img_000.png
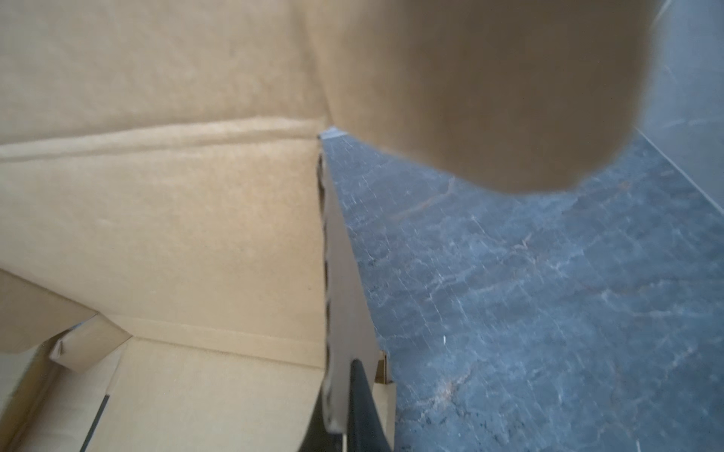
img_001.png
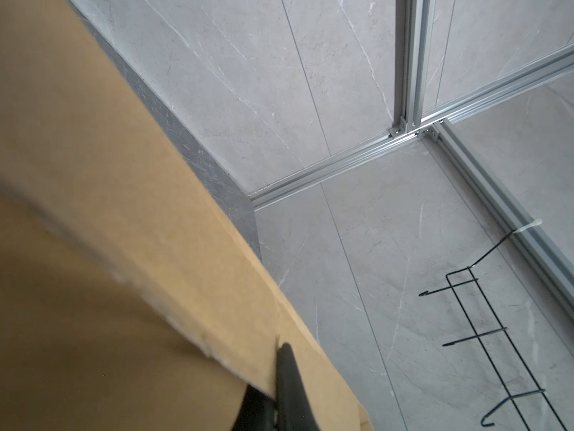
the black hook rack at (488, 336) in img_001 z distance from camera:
16 inches
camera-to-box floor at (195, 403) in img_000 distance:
9 inches
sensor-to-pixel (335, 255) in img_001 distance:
21 inches
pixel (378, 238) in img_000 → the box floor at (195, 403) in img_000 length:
9 inches
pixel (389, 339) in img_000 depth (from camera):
9 inches
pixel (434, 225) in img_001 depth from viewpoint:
20 inches
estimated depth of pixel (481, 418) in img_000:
8 inches
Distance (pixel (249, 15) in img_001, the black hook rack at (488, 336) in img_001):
23 inches
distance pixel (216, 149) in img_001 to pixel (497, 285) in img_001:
22 inches
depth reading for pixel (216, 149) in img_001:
20 inches
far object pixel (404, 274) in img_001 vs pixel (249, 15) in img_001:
pixel (404, 274) in img_001
